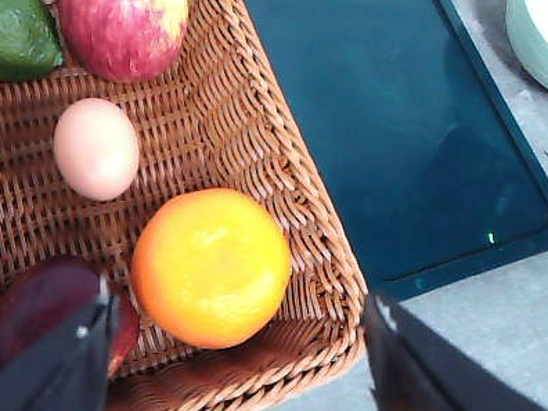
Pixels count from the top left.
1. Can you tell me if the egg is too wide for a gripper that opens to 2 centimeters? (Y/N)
Y
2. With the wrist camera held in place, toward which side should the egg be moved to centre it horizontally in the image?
right
